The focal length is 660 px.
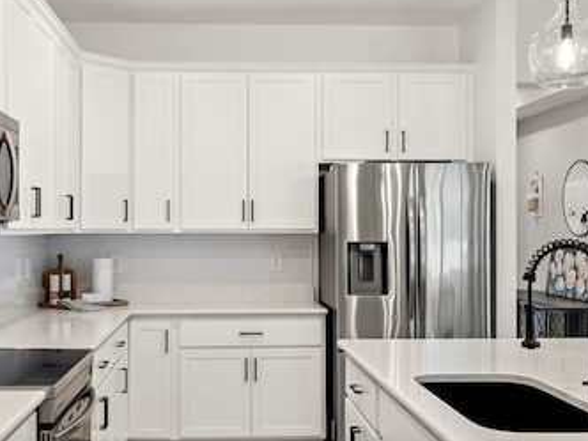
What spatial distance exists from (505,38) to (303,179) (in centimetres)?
150

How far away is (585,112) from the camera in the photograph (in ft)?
21.3

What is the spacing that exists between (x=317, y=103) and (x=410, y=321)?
152 cm

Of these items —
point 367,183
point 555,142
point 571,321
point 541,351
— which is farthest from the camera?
point 555,142

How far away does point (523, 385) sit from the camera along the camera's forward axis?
213cm

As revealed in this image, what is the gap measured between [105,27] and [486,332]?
321cm

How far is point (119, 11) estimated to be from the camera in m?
4.29

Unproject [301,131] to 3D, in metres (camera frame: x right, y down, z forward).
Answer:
(0.04, -0.58, 4.35)

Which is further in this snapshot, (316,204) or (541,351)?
(316,204)

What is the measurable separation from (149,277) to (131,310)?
0.56 m

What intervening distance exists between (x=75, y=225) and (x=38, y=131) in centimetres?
86

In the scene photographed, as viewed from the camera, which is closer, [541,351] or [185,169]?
[541,351]

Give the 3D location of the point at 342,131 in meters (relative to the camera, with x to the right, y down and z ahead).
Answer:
(0.31, -0.58, 4.37)

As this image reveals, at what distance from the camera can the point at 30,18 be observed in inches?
115

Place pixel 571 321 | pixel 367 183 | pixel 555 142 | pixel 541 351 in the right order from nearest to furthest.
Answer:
pixel 541 351
pixel 367 183
pixel 571 321
pixel 555 142

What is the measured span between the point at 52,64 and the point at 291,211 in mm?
1756

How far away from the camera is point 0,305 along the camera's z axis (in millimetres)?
3367

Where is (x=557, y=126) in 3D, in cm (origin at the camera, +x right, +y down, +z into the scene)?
(271, -97, 714)

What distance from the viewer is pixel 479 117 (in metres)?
4.39

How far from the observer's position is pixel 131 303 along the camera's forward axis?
441cm

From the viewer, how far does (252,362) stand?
13.3ft

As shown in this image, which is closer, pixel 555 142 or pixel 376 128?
pixel 376 128

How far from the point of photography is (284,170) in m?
4.34
